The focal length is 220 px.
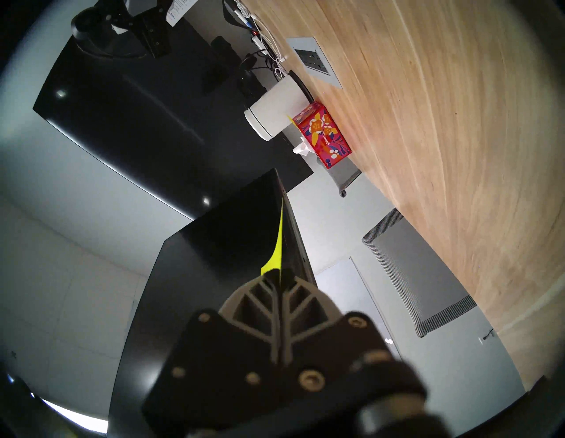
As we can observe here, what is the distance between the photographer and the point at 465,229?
300 millimetres

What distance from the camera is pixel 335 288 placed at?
266.9 centimetres

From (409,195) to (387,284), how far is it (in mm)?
2225

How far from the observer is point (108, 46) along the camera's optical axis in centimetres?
82.3

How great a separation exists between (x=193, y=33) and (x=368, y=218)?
216.4cm

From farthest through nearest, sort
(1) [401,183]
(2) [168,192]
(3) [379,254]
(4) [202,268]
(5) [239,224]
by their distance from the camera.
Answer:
(2) [168,192], (3) [379,254], (1) [401,183], (5) [239,224], (4) [202,268]

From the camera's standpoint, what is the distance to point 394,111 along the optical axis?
0.291m

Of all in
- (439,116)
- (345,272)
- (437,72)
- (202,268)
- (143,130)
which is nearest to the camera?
(437,72)

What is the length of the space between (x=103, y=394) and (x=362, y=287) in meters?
2.744

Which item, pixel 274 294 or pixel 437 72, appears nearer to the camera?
pixel 274 294

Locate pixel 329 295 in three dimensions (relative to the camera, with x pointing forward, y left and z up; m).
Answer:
(2.669, -0.618, -0.986)

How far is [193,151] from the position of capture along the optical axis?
1321 mm

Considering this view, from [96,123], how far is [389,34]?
1529 mm

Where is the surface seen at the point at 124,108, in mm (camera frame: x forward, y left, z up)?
(1062, 880, 617)

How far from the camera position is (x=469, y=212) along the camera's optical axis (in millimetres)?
258

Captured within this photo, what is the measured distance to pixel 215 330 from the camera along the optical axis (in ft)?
0.224

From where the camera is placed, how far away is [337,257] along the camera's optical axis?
2715mm

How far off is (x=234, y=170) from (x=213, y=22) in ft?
2.838

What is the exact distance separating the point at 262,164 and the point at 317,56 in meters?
1.075

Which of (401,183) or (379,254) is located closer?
(401,183)

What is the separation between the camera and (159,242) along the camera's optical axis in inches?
74.20

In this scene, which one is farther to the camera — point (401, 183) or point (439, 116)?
point (401, 183)

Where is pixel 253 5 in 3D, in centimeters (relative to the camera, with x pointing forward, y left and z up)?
(52.8, 8.2, 62.6)
